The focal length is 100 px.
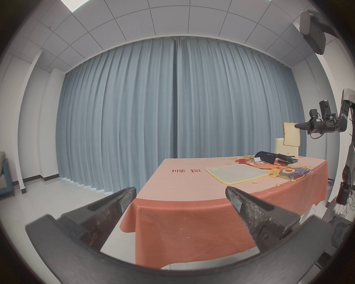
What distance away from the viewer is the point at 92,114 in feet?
4.304

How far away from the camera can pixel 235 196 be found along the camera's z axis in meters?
0.074

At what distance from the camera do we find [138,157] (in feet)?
4.335

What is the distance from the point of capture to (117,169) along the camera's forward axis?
132.4 cm

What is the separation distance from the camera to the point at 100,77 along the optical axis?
1312mm

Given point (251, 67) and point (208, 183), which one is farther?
point (251, 67)

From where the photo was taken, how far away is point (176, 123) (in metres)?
1.262

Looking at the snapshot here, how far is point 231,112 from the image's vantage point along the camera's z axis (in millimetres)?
1243

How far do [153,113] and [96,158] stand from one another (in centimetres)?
123.6

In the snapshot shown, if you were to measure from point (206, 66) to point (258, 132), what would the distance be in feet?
4.369

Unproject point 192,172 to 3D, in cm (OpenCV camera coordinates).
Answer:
(7.2, 14.5, 43.7)

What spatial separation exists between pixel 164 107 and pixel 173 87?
0.321m

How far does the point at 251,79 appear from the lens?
3.990ft

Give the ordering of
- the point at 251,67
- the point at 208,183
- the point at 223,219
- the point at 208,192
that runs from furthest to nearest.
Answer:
the point at 251,67 → the point at 208,183 → the point at 208,192 → the point at 223,219

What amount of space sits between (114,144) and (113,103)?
655mm

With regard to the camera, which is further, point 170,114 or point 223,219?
point 170,114

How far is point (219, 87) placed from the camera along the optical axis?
124.2cm

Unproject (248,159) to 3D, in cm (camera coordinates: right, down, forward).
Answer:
(53.1, 13.4, 61.7)

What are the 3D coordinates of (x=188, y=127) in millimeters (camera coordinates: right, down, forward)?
(151, -185, 1269)

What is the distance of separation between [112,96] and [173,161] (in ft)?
4.910

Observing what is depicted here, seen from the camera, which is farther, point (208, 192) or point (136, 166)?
point (136, 166)

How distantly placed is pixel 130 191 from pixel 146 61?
1.860 metres

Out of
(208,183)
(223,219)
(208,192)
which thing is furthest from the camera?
(208,183)
